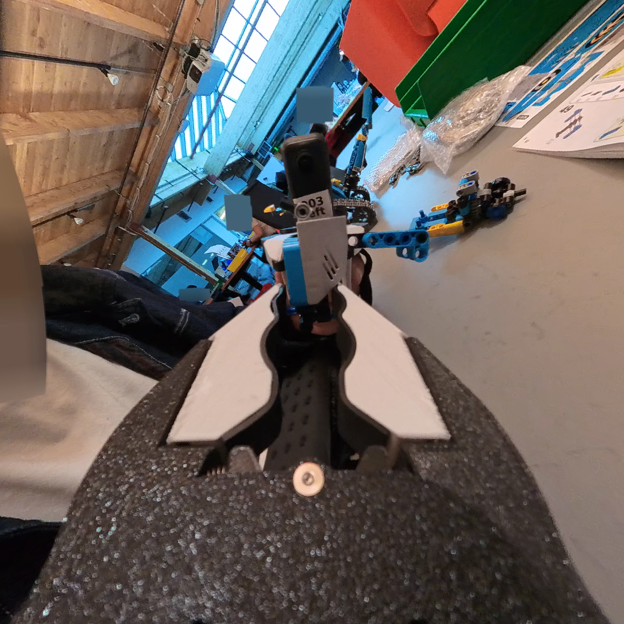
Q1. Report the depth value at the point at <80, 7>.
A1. about 2455mm

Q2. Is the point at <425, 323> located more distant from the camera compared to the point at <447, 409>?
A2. yes

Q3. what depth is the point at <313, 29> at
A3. about 4966mm

